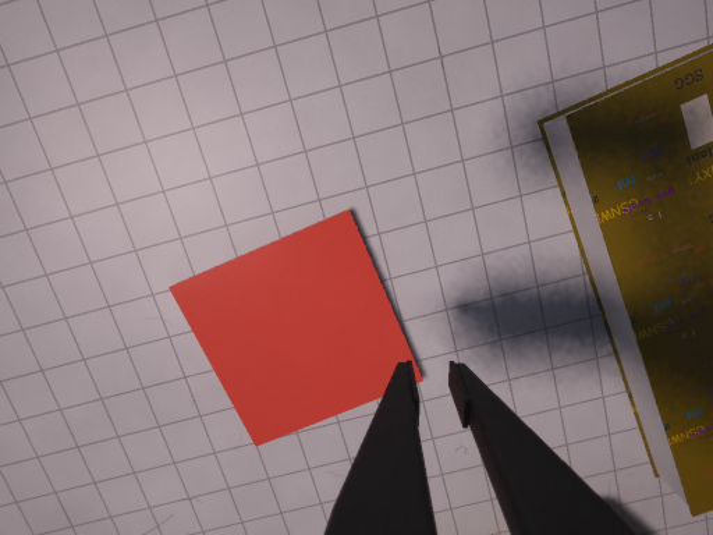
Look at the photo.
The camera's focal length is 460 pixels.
<question>Looking at this photo, what's the depth of the tile seen at column 297, row 328?
1. 8.5 inches
2. 4.1 inches
3. 2.8 inches
4. 5.9 inches</question>
<answer>1</answer>
<question>Could you estimate how far point column 119, row 447 is from the camera?
1. 9.3 inches
2. 20.3 inches</question>
<answer>1</answer>
<question>What depth does the camera see point column 357, row 374 at?
1. 8.8 inches
2. 5.1 inches
3. 15.1 inches
4. 2.9 inches</question>
<answer>1</answer>
<question>Please tell me the depth of point column 215, row 390 as seen from the camera.
1. 2.0 inches
2. 4.3 inches
3. 0.9 inches
4. 9.0 inches</question>
<answer>4</answer>
<question>How far does the camera sit from point column 561, row 123?
1. 7.2 inches
2. 5.0 inches
3. 3.4 inches
4. 10.4 inches</question>
<answer>1</answer>
<question>At what distance from the camera does point column 56, row 238 appear?
1. 34.1 inches
2. 8.3 inches
3. 4.1 inches
4. 16.8 inches</question>
<answer>2</answer>
<question>Quick one: depth of point column 598, row 401?
1. 9.2 inches
2. 21.6 inches
3. 14.1 inches
4. 6.0 inches</question>
<answer>1</answer>
